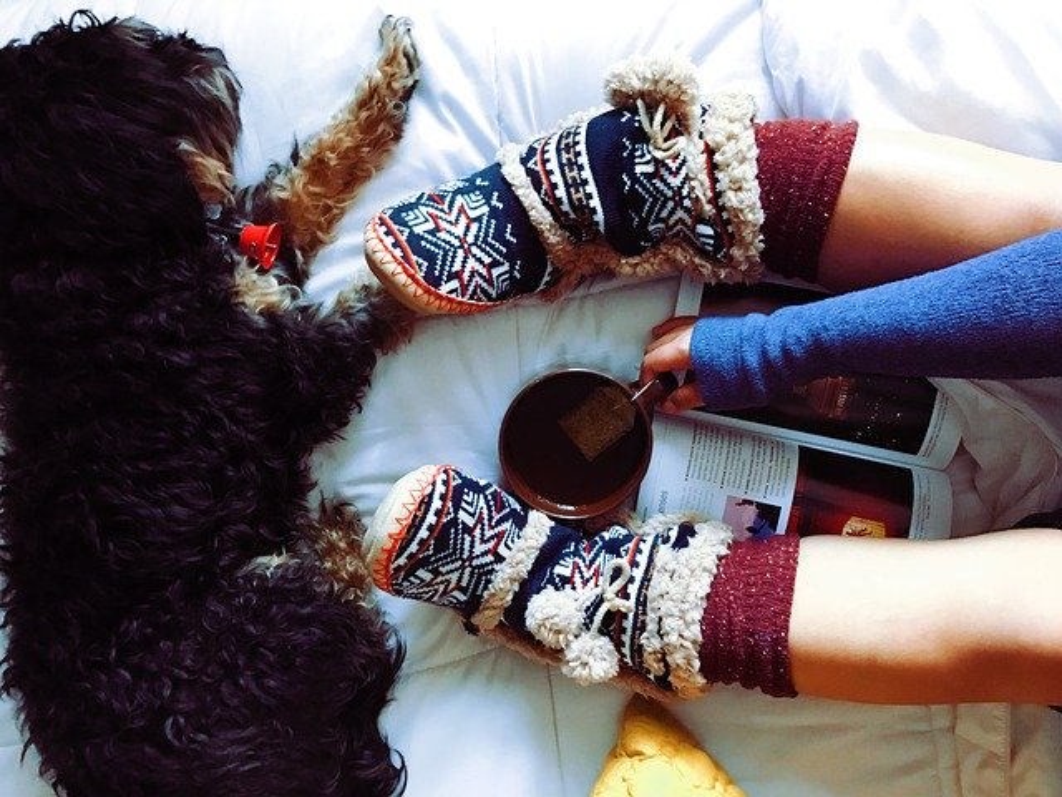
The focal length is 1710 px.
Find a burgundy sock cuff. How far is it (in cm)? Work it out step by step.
Pixel: (752, 616)
Opposite edges: (742, 684), (764, 540)
Apparent size = √((764 - 742)² + (684 - 540)²) = 146 px
Physical size ≈ 9.6 cm
Distance from the camera = focal length × physical size / apparent size = 1710 × 9.6 / 146 = 112.4 cm
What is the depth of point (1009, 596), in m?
1.06
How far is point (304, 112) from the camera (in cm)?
121.5
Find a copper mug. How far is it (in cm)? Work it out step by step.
Pixel: (560, 457)
Opposite edges: (503, 477), (676, 386)
Apparent size = √((676 - 503)² + (477 - 386)²) = 195 px
Physical size ≈ 13.8 cm
Distance from the camera = focal length × physical size / apparent size = 1710 × 13.8 / 195 = 121.0 cm
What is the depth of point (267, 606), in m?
1.12
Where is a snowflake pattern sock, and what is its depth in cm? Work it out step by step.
Pixel: (588, 203)
Opposite edges: (372, 269), (754, 150)
Apparent size = √((754 - 372)² + (269 - 150)²) = 400 px
Physical size ≈ 26.9 cm
Distance from the camera = focal length × physical size / apparent size = 1710 × 26.9 / 400 = 115.0 cm
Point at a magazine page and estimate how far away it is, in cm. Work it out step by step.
Pixel: (785, 485)
Opposite edges: (649, 465), (948, 512)
Apparent size = √((948 - 649)² + (512 - 465)²) = 303 px
Physical size ≈ 21.2 cm
Distance from the camera = focal length × physical size / apparent size = 1710 × 21.2 / 303 = 119.6 cm
